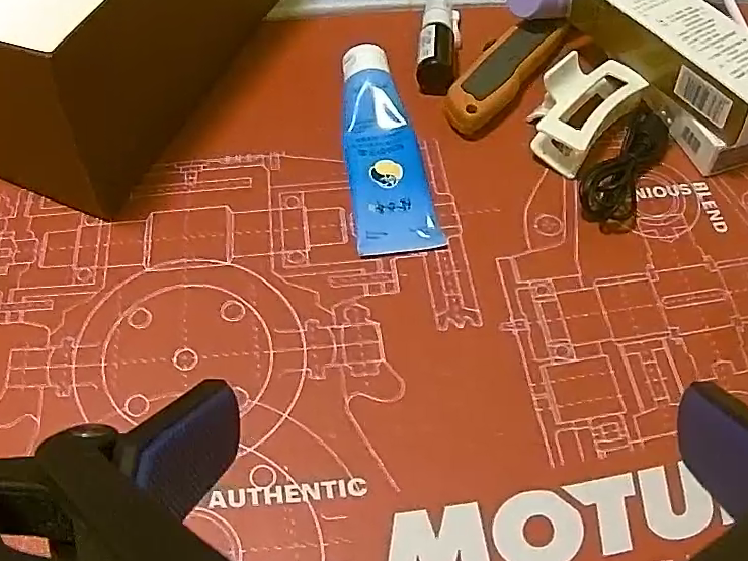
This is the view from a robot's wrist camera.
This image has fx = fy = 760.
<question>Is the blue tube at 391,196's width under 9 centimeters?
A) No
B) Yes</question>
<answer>B</answer>
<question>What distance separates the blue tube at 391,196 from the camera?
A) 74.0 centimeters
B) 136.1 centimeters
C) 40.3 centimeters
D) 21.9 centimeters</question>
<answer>C</answer>
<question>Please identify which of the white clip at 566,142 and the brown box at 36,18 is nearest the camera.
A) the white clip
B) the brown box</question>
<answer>A</answer>
